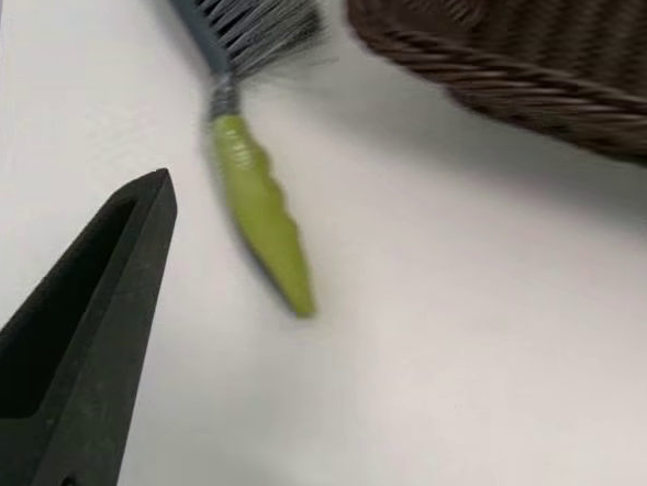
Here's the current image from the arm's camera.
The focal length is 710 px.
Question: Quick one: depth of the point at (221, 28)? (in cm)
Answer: 42.3 cm.

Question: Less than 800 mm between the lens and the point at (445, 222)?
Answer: Yes.

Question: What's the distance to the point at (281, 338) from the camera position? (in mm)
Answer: 371 mm.

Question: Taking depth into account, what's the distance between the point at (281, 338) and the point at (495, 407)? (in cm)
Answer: 11.4 cm.

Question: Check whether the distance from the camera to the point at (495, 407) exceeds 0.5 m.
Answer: No.

